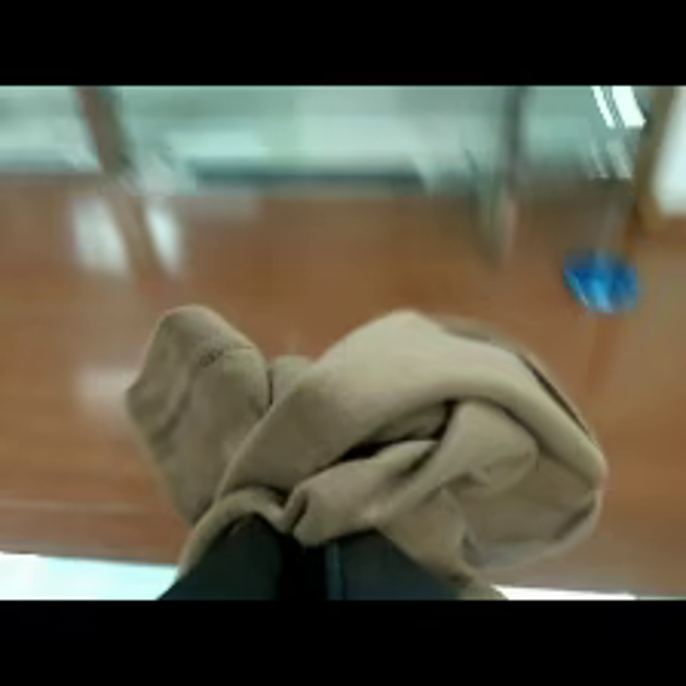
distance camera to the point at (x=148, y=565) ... 30.3 in
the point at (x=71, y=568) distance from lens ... 30.3 in
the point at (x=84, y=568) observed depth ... 30.3 in
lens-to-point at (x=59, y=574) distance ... 30.1 in
